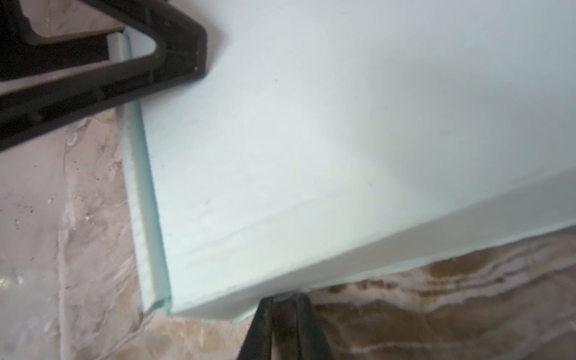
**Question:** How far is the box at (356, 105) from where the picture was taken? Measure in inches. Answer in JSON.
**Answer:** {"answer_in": 3}

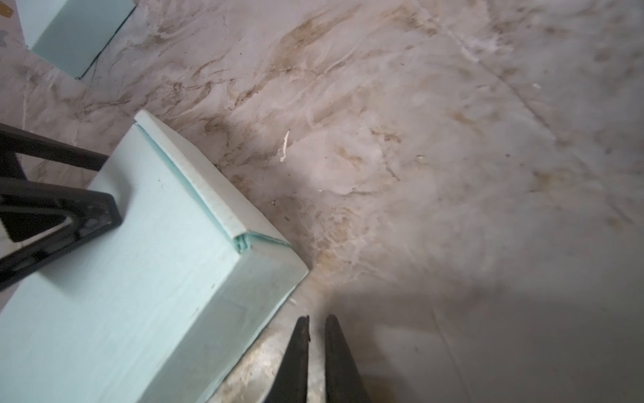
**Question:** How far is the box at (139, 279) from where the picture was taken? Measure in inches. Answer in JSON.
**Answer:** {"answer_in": 4}

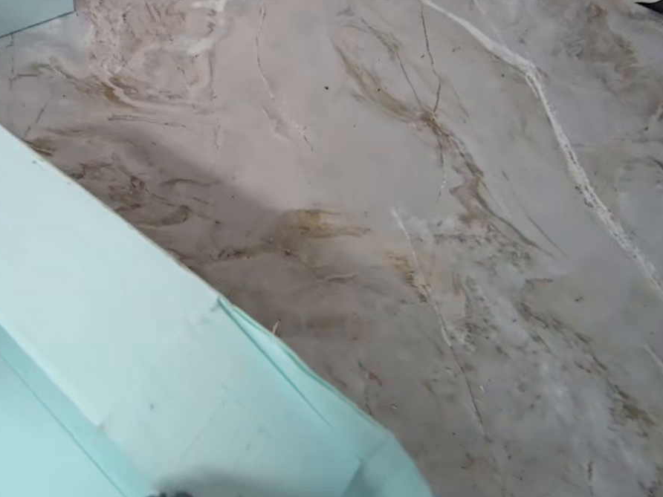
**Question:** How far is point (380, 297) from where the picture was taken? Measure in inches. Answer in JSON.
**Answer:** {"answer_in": 13}

